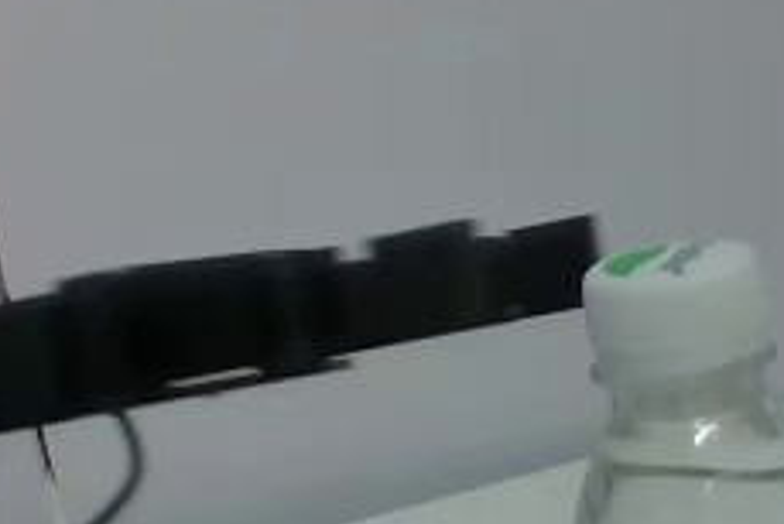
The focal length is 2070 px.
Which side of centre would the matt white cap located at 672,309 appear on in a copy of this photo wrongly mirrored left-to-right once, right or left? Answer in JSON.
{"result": "left"}

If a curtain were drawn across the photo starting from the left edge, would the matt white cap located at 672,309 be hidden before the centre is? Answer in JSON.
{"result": "no"}

